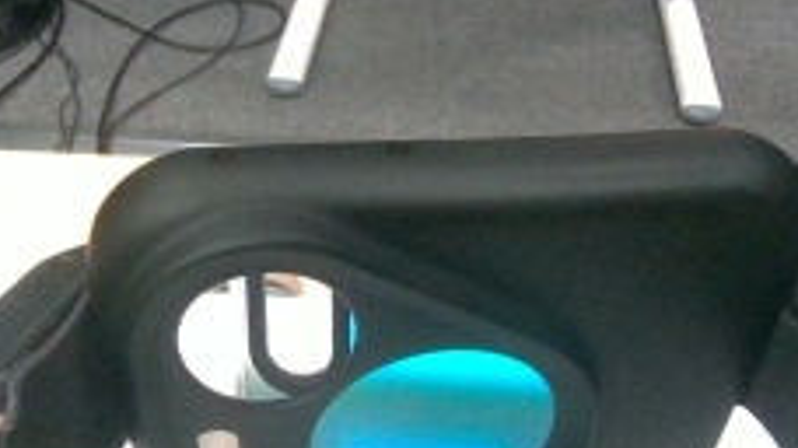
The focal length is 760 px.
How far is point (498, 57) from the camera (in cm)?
149.3
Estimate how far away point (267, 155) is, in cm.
7.6
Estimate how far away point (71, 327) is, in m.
0.076
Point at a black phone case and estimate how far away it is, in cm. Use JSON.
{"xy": [449, 414], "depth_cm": 8.6}
